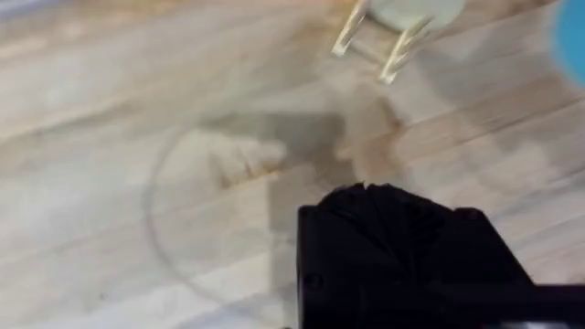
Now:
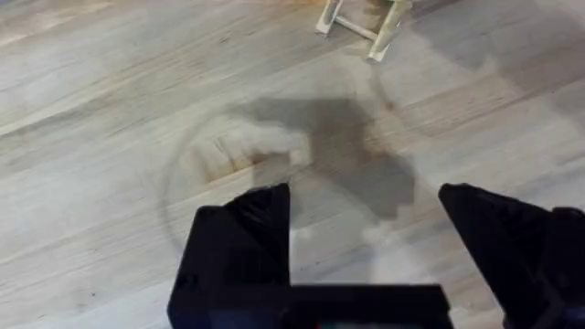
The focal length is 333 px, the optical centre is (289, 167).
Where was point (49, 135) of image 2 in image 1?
[67, 138]
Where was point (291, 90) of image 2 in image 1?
[306, 105]
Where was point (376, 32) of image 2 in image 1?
[387, 56]
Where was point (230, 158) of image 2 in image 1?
[247, 167]
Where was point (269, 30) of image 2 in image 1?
[288, 48]
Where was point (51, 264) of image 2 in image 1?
[61, 267]
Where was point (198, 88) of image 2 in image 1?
[218, 99]
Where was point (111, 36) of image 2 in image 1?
[136, 44]
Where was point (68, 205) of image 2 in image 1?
[81, 208]
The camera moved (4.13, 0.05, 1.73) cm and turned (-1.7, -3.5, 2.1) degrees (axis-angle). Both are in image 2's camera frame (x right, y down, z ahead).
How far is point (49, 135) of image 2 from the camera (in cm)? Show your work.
In image 1: (67, 138)
Lens distortion: small
Without the rotation = (67, 138) rotated by (1.7, 3.5, -2.1) degrees = (94, 137)
Shift in x = 94 − 49 = 45 px
Pixels from centre = 94 − 289 = -195 px
Depth = (focal length × move right − pixels from centre × move ahead) ÷ shift = (333 × 4.13 − (-195) × 1.73) ÷ 45 = (1375.29 − (-337.35)) ÷ 45 = 1712.64 ÷ 45 = 38.1 cm
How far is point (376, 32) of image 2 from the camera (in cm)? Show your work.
In image 1: (387, 56)
Lens distortion: small
Without the rotation = (387, 56) rotated by (1.7, 3.5, -2.1) degrees = (406, 39)
Shift in x = 406 − 376 = 30 px
Pixels from centre = 406 − 289 = 117 px
Depth = (focal length × move right − pixels from centre × move ahead) ÷ shift = (333 × 4.13 − 117 × 1.73) ÷ 30 = (1375.29 − 202.41) ÷ 30 = 1172.88 ÷ 30 = 39.1 cm
